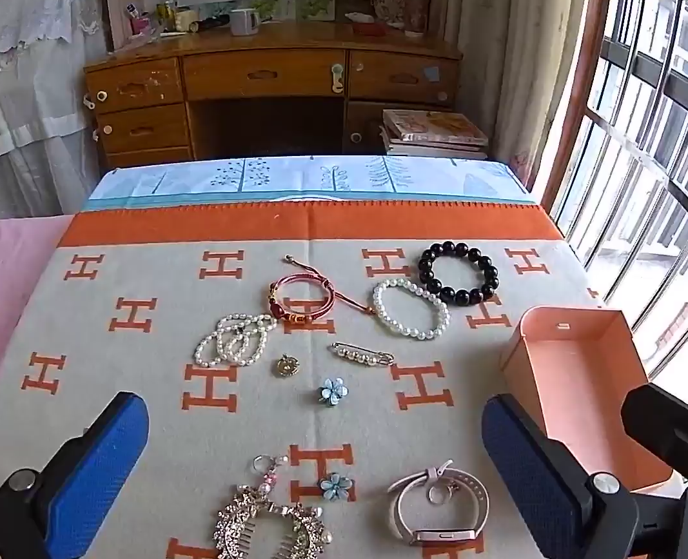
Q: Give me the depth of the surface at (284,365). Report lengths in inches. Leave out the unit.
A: 12.5
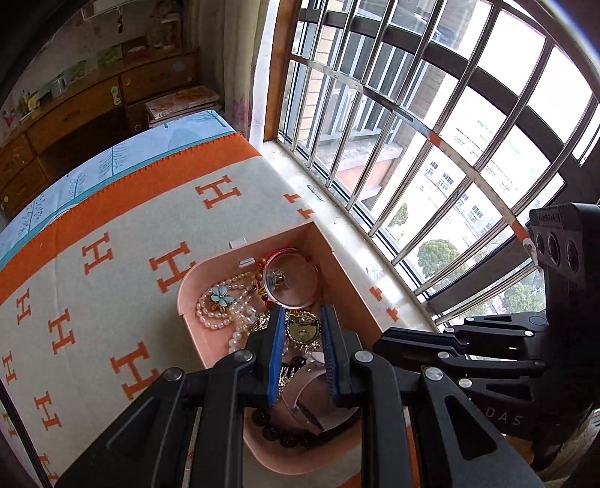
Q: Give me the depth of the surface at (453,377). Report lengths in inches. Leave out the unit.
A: 3.4
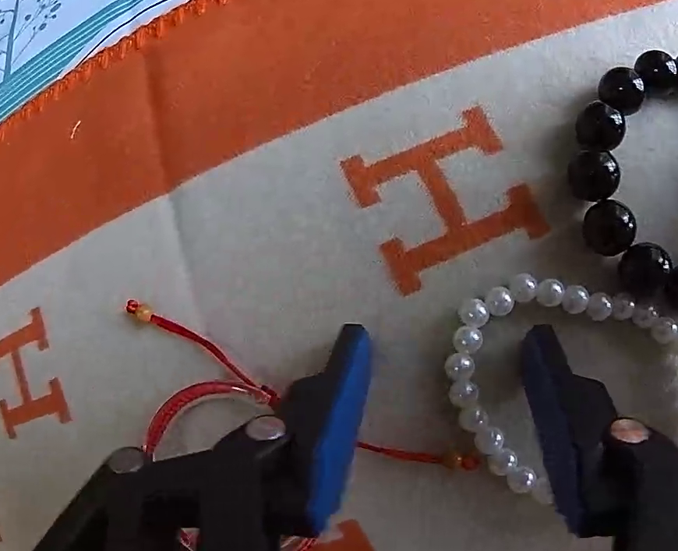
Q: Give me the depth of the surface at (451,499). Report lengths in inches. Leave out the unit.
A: 4.7
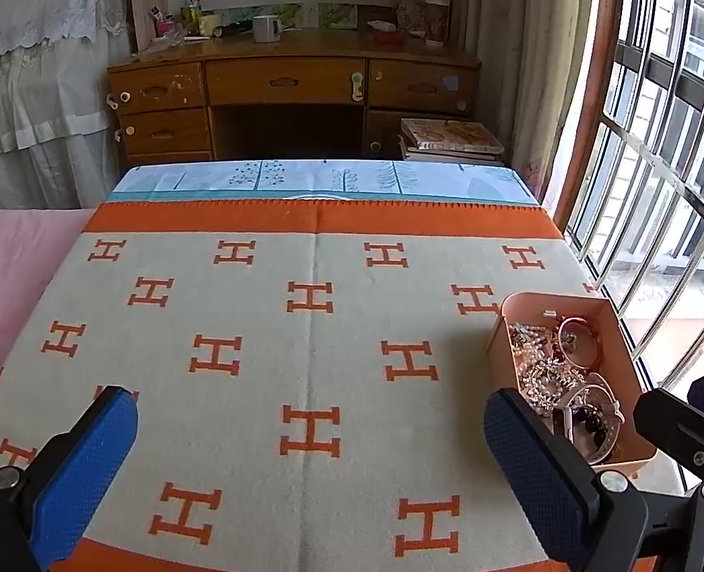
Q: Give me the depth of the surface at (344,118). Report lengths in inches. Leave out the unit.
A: 51.7
